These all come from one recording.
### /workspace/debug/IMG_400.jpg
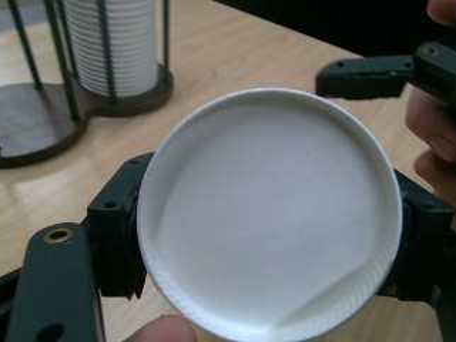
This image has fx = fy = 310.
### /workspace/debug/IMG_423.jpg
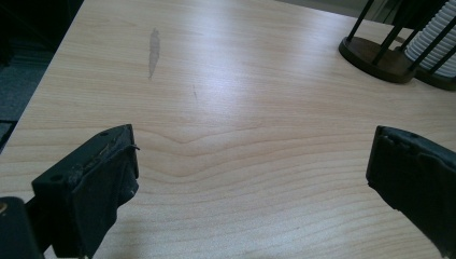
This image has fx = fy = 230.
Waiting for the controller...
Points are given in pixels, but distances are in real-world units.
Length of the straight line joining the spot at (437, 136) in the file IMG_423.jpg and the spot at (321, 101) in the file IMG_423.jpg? 12.5 centimeters
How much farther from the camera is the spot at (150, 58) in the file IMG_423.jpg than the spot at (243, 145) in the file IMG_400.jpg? 12.8 centimeters
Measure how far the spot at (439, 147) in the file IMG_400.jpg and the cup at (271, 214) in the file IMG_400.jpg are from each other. 11.5 centimeters
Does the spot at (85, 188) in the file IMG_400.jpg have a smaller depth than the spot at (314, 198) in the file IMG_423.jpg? no
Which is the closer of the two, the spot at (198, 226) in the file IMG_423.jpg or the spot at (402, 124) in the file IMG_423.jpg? the spot at (198, 226) in the file IMG_423.jpg
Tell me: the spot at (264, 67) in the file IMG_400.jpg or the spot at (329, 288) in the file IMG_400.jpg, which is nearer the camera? the spot at (329, 288) in the file IMG_400.jpg
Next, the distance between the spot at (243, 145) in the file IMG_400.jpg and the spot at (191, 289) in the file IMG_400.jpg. 4.0 centimeters
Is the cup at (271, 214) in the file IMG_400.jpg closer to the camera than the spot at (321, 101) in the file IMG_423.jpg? yes
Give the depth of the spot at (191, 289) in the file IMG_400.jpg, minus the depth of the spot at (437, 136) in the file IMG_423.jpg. -15.6 centimeters
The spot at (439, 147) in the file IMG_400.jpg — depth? 15.0 centimeters
